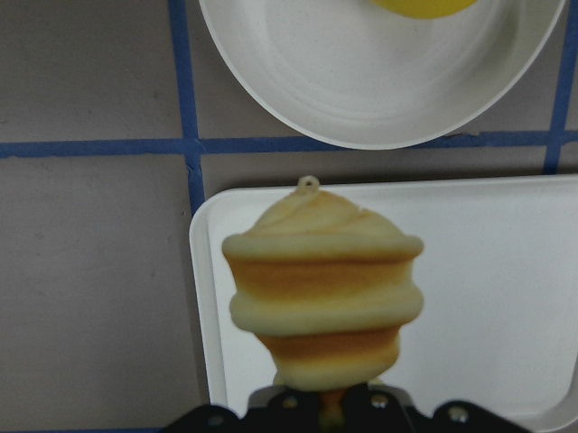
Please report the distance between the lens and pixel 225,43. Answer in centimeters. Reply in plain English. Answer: Measured from the camera, pixel 225,43 is 22.6cm away.
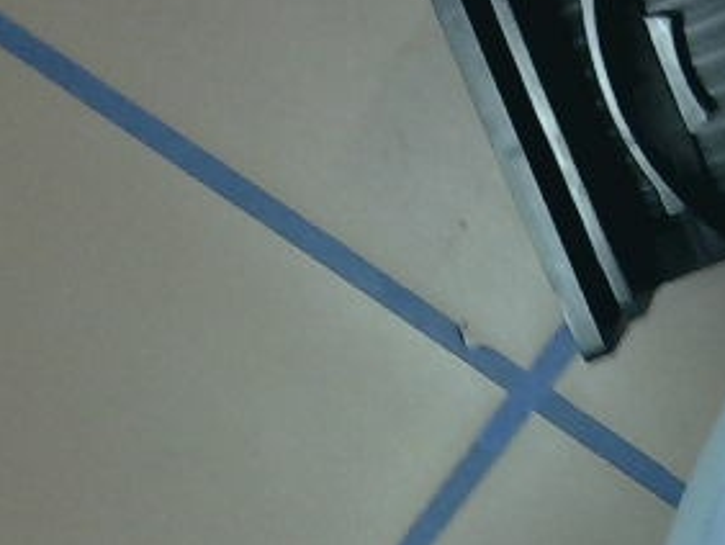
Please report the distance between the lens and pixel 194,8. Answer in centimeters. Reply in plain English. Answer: Measured from the camera, pixel 194,8 is 39.1cm away.
